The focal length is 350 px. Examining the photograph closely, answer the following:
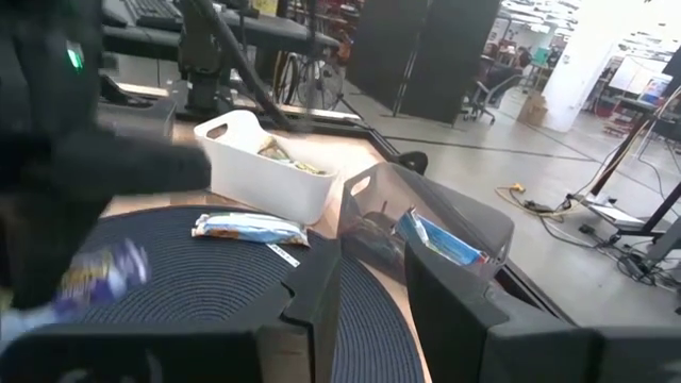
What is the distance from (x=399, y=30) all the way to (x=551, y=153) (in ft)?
8.237

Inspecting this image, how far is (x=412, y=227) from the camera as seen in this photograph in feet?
1.348

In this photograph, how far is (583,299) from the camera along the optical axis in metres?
1.943

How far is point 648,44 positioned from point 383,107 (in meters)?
3.185

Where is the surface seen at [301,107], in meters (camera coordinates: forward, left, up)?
(0.870, 0.101, 0.216)

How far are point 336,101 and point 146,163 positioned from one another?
365.0cm

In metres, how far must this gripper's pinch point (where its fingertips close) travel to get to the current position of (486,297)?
0.045

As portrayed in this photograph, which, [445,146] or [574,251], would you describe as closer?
[574,251]

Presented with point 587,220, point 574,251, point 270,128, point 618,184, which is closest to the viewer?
point 270,128

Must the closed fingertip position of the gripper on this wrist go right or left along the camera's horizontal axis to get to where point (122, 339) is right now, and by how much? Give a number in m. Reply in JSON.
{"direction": "left", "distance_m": 0.033}

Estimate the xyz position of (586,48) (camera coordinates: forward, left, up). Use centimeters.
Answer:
(443.4, -317.0, 188.2)

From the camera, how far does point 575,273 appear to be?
215.3 centimetres

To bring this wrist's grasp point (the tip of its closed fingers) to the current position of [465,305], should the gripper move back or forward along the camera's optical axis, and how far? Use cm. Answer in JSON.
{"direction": "back", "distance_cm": 4.3}

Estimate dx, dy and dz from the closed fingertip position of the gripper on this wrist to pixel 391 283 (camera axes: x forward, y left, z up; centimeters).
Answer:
(29.1, -4.7, -8.5)

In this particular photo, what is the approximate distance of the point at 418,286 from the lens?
91 millimetres

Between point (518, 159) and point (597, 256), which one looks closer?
point (597, 256)

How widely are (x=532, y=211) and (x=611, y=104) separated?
2885 millimetres

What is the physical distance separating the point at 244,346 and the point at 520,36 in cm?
555.6

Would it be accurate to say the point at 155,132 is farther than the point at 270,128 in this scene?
No

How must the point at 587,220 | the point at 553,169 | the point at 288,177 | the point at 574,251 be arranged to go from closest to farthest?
the point at 288,177 < the point at 574,251 < the point at 587,220 < the point at 553,169

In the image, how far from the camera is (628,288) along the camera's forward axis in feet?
6.998

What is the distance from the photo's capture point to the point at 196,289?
32.3cm

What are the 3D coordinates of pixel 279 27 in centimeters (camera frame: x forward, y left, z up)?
(112.9, 20.4, 54.6)

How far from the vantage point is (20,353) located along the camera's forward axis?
3.6 cm

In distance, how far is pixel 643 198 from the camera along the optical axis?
320.2 centimetres

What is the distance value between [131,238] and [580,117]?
5.724 metres

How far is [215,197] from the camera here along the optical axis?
0.465m
